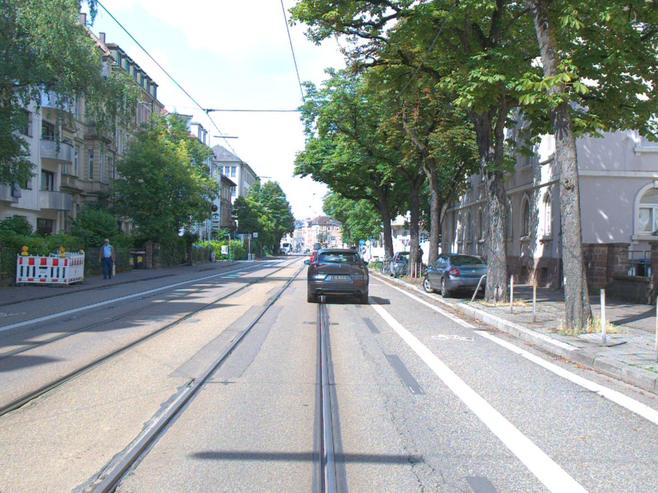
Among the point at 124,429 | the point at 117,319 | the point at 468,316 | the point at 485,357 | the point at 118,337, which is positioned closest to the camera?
the point at 124,429

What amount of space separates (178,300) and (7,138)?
1174 centimetres

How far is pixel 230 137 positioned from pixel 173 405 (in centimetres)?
4444

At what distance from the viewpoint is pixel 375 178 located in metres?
50.8

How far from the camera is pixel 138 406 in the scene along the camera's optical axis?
24.0ft

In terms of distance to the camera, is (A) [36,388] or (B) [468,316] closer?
(A) [36,388]

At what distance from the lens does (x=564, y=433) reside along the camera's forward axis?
6509 mm

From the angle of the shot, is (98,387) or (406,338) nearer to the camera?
(98,387)

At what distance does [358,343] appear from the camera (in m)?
12.4

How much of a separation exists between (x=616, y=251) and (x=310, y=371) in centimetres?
1608

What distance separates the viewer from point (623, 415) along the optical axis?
7314mm

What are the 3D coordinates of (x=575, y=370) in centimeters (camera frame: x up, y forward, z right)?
(-166, 1034, 346)

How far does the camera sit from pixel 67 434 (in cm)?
613

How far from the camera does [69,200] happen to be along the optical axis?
46173 millimetres

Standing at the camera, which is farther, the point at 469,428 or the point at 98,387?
the point at 98,387

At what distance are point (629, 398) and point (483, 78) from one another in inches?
397

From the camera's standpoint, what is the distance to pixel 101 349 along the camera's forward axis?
447 inches

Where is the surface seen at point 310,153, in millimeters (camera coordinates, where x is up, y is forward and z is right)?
(5941, 49700, -1205)

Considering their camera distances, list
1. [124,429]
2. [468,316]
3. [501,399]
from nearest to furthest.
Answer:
[124,429]
[501,399]
[468,316]

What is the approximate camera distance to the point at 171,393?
311 inches

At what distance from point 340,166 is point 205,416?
42.6 metres

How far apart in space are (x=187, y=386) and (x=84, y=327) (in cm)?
685

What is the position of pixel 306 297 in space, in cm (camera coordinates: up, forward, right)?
(-158, 2388, -73)
